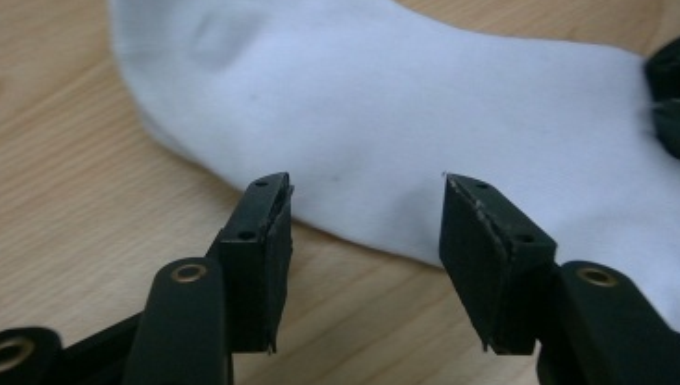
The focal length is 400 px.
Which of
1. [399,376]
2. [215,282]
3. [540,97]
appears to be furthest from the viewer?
[540,97]

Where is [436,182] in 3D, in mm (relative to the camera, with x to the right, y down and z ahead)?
(25, -3, 107)

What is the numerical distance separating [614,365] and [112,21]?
0.138m

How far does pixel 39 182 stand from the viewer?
0.385ft

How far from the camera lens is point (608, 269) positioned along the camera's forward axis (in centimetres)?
6.7

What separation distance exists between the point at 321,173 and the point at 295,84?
0.028 metres

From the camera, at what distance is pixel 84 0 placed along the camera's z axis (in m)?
0.147

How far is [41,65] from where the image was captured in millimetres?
134

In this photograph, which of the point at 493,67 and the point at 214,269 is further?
the point at 493,67

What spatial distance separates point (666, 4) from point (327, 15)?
14.0 centimetres

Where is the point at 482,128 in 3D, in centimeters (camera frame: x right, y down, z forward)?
(4.2, -1.9, 11.9)

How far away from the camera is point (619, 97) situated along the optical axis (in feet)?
0.441

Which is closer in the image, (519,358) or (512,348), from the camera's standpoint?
(512,348)

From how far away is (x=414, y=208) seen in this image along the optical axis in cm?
10.4

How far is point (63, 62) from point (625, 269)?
182 mm

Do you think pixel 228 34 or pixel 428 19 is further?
pixel 428 19

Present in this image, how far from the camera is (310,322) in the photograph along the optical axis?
0.350 feet

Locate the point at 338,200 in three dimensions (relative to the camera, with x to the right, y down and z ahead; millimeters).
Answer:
(-1, 2, 103)

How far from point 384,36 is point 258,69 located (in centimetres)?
4.5

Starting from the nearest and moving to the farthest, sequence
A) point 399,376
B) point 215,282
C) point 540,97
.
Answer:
point 215,282, point 399,376, point 540,97

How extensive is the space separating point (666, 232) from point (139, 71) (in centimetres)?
14.7

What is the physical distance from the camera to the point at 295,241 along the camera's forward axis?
0.111m

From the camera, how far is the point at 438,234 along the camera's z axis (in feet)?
0.338
